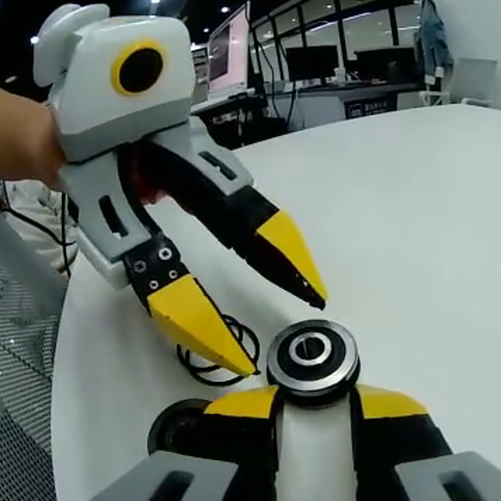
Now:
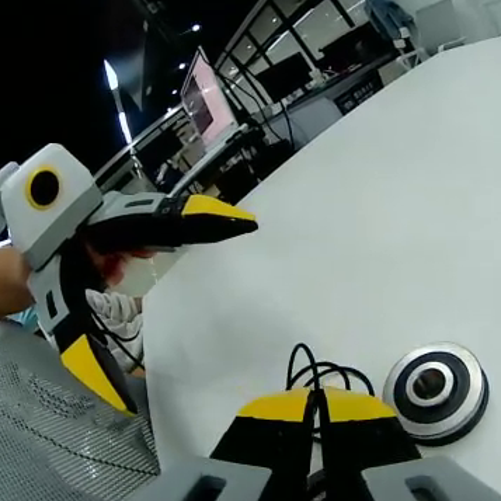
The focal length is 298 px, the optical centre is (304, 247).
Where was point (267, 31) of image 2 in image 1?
[317, 13]
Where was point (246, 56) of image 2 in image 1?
[286, 27]
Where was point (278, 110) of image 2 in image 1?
[289, 89]
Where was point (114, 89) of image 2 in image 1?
[154, 2]
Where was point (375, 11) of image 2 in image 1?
[422, 41]
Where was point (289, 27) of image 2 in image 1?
[339, 19]
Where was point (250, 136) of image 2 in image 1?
[252, 102]
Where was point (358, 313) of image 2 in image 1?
hidden
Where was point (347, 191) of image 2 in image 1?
[314, 182]
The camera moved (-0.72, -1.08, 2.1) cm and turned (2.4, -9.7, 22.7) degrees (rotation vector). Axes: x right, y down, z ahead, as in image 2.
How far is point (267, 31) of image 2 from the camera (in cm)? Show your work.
Same point in image 1: (317, 13)
Lens distortion: too large to triangulate
Depth ≈ 353.3 cm
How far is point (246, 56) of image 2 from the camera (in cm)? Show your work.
Same point in image 1: (286, 27)
Lens distortion: too large to triangulate
Depth ≈ 407.6 cm
